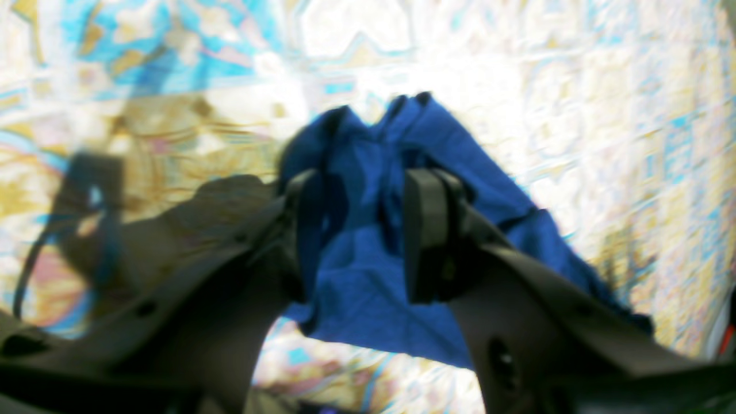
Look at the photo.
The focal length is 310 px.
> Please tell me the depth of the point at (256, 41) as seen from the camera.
I'd estimate 15.7 cm.
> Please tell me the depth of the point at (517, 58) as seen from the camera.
I'd estimate 24.2 cm.
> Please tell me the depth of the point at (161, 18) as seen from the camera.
I'd estimate 13.8 cm.
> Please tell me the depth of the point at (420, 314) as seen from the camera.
I'd estimate 21.4 cm.
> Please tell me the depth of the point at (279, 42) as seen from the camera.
I'd estimate 16.2 cm.
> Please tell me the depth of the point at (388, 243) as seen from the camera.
I'd estimate 19.4 cm.
